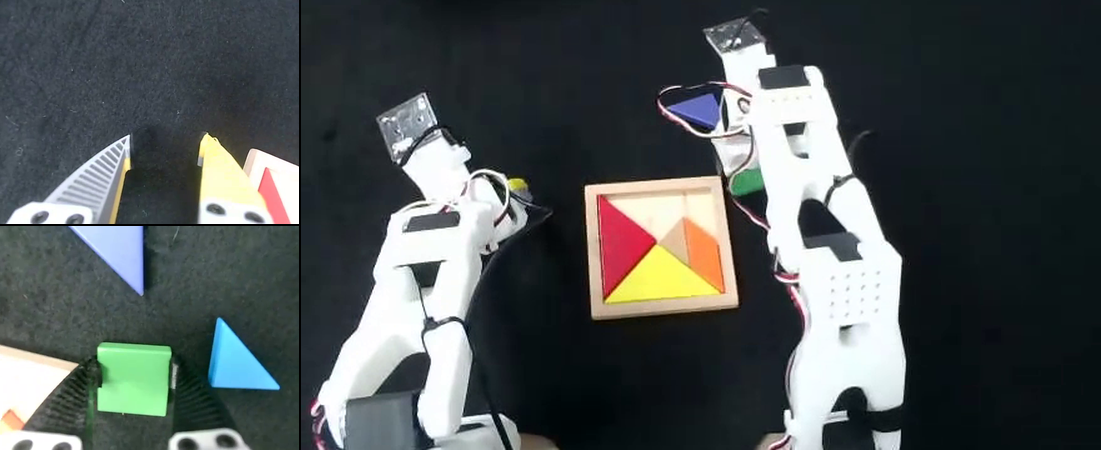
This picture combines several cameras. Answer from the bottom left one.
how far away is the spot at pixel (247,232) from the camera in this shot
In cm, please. 10.4
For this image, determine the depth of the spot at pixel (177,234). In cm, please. 10.4
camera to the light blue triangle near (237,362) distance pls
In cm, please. 11.4
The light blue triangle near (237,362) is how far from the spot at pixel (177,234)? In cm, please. 6.5
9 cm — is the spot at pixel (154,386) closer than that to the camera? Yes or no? No.
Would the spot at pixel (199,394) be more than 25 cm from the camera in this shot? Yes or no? No.
